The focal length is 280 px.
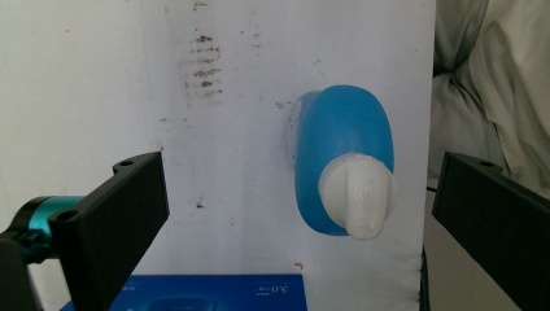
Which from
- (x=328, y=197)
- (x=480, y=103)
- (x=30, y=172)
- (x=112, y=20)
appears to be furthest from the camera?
(x=480, y=103)

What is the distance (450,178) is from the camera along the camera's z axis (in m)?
0.092

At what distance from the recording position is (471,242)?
0.084 m

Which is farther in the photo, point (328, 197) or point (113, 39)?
point (113, 39)

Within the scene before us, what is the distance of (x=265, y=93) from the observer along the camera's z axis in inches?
11.77

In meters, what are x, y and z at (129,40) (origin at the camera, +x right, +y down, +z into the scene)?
(-0.151, -0.119, 0.289)

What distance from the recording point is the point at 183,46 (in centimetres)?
29.0

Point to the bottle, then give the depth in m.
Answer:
(341, 156), 0.130 m

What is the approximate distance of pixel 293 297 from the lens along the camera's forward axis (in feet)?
0.968

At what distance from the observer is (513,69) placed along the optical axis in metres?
0.370

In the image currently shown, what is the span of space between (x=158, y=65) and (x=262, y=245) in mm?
229

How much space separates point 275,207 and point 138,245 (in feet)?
0.805

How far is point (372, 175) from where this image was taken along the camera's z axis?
4.55 inches

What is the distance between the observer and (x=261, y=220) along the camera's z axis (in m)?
0.323

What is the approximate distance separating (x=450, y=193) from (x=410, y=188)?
0.808 ft

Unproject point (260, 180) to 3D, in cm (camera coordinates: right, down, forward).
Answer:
(-1.7, 2.8, 31.5)

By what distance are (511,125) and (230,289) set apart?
431 millimetres
